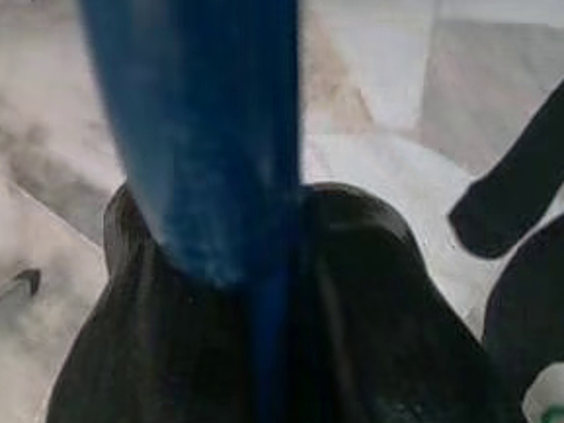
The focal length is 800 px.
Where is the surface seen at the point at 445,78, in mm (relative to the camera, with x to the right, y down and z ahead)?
(209, -173, 1049)

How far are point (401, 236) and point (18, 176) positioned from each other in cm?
101.9

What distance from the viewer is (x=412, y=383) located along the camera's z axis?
0.211ft

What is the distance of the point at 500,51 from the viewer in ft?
3.477

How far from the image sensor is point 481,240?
42.7 centimetres

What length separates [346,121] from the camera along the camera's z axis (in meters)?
1.035

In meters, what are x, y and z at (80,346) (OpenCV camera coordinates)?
(-0.018, 0.012, 0.070)

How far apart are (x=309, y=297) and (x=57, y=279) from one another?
0.935m

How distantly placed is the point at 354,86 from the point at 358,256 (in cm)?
100.4

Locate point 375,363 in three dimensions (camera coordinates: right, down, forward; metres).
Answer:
(0.007, 0.012, 0.065)

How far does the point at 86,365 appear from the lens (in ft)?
0.218

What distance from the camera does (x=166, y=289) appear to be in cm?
6.7

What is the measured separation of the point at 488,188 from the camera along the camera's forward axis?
0.403 m

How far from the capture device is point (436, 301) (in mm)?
72

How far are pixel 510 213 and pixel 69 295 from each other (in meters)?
0.666

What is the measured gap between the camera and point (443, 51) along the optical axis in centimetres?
106.7
